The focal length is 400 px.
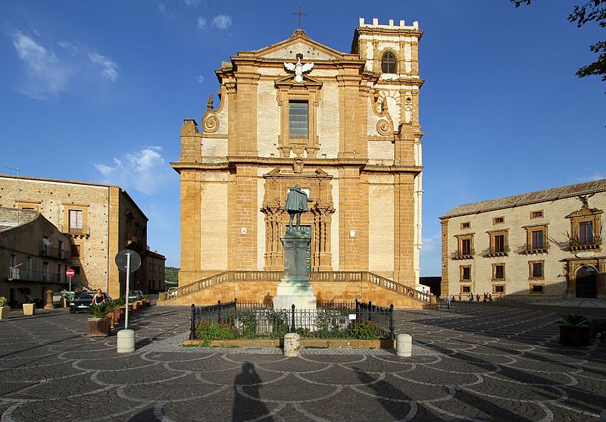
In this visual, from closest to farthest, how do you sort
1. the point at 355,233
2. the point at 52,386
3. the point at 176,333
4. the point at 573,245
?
the point at 52,386, the point at 176,333, the point at 355,233, the point at 573,245

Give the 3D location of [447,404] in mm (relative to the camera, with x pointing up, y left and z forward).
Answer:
(-3398, -2529, 7043)

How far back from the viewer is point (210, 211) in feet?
99.2

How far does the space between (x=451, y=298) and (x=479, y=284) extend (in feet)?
12.0

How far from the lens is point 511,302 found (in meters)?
41.6

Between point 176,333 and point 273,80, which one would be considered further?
point 273,80

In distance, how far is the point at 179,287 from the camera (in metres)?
27.8

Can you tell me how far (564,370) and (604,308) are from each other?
27.8 metres

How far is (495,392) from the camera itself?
25.7 feet

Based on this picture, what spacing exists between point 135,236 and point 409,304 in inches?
1342

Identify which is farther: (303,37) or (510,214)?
(510,214)

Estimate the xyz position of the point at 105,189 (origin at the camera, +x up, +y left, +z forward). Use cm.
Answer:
(210, 1890, 3850)

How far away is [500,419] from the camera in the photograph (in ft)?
20.9

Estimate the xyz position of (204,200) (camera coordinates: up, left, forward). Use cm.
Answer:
(80, 741, 3038)

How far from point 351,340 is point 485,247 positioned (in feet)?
134

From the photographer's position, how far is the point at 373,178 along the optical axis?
31328 millimetres

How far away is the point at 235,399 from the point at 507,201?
48117mm

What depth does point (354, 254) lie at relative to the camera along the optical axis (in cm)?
2964

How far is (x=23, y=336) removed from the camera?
47.9ft

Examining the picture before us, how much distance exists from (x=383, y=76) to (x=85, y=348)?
118 ft

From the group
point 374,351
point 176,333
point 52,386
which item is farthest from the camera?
point 176,333

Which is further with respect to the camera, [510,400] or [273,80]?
[273,80]

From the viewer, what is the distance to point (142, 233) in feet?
181
